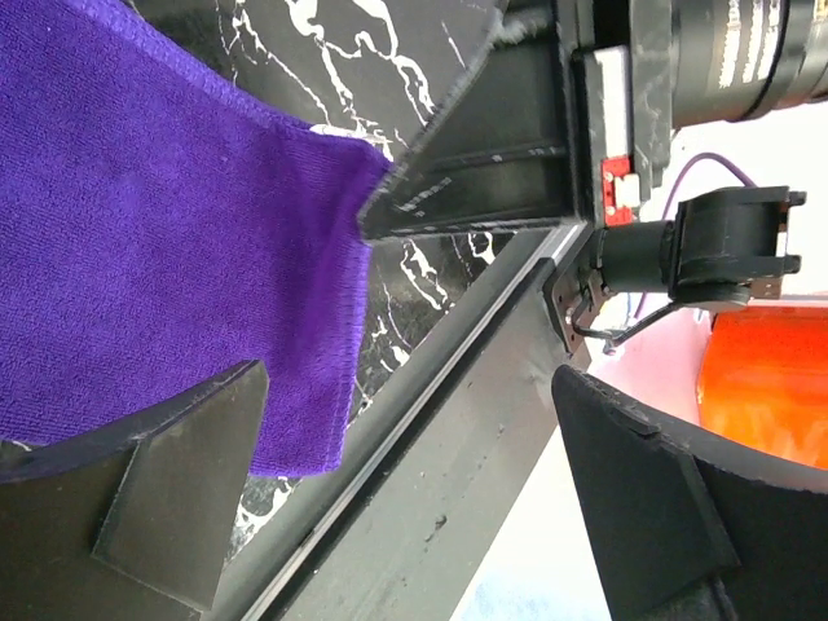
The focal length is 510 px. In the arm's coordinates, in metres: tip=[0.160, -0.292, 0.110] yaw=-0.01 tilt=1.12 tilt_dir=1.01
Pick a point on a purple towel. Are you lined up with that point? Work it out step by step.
Purple towel: pixel (179, 236)
Going straight down, the gripper lands at: (242, 358)
Error right in the picture ≈ -0.028 m
Error up in the picture ≈ 0.049 m
Picture right, in the arm's axes = (cos(yaw), sin(yaw)) = (cos(-0.01), sin(-0.01)) = (1.000, -0.010)
Picture up, in the arm's axes = (-sin(yaw), cos(yaw)) = (0.010, 1.000)
Move = error right × picture right + error up × picture up = -0.028 × (1.000, -0.010) + 0.049 × (0.010, 1.000) = (-0.028, 0.049) m
Target = tip + move = (0.160, -0.292) + (-0.028, 0.049) = (0.132, -0.243) m
Length of the move = √((-0.028)² + 0.049²) = 0.056 m
Lined up (within 0.02 m)? 0.056 ≥ 0.02, so no
